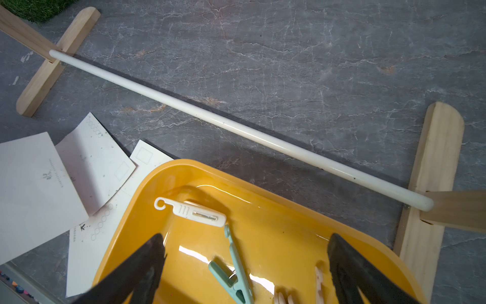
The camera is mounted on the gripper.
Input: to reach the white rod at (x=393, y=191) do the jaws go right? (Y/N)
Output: Y
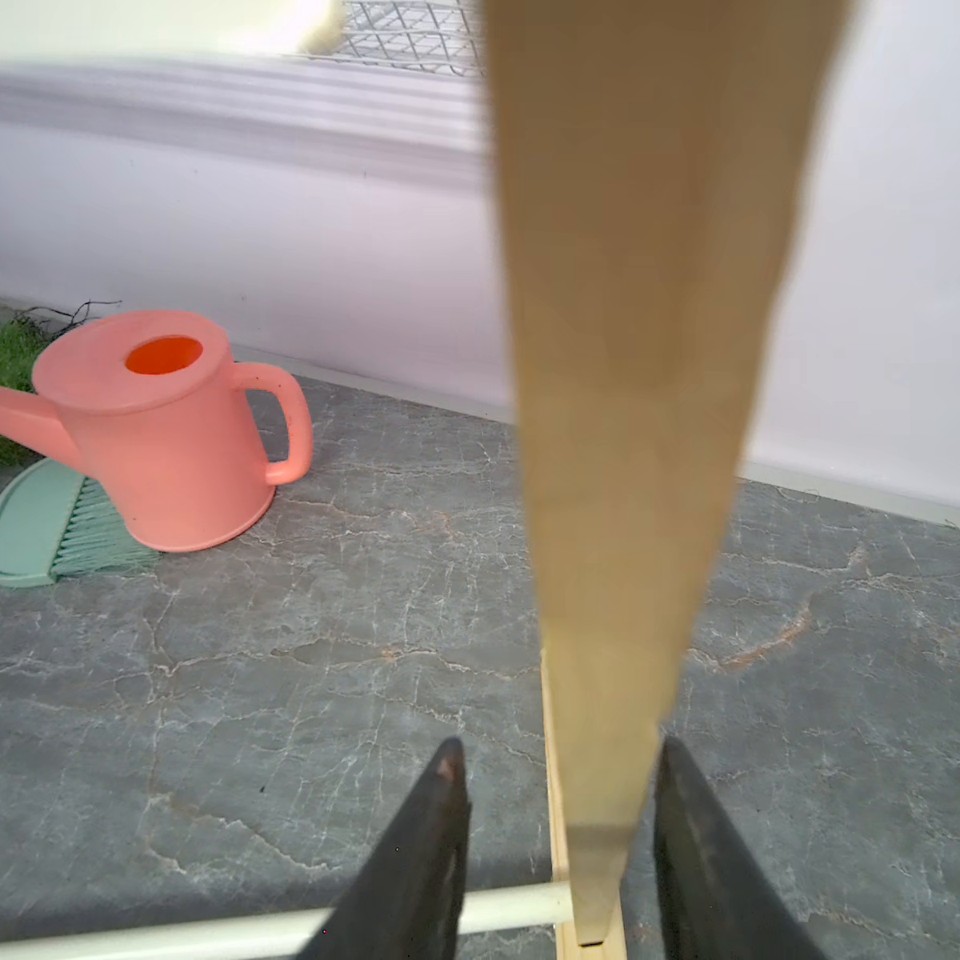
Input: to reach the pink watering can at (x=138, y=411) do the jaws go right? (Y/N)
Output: N
